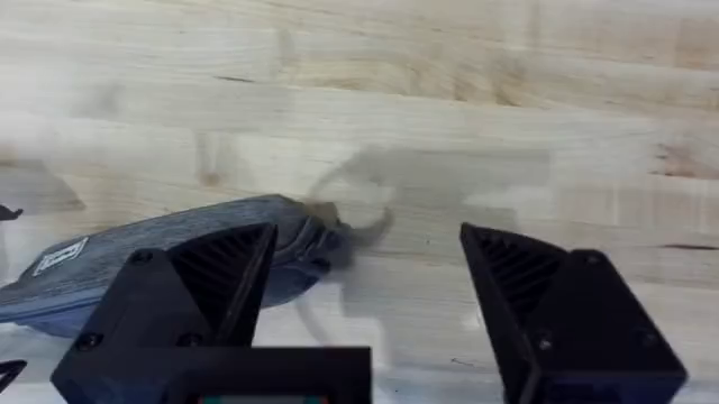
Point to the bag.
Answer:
[185, 229]

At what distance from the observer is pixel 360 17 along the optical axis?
34.0 cm

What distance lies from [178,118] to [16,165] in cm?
14.0

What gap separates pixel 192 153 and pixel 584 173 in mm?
327

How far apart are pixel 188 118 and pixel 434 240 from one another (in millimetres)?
229

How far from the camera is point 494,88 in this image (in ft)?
1.121

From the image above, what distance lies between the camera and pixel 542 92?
13.46 inches

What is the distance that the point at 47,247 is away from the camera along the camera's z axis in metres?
0.342

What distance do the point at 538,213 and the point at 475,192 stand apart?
5.6 centimetres

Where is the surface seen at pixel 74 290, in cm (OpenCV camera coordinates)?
(-18.4, 5.9, 26.0)

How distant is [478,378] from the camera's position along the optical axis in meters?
0.344

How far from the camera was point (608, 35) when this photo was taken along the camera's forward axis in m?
0.341

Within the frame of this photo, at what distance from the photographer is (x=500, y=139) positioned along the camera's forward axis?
34.2 cm

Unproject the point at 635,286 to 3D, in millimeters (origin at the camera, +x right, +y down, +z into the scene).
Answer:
(227, 76, 344)

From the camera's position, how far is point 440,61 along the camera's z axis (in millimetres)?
341
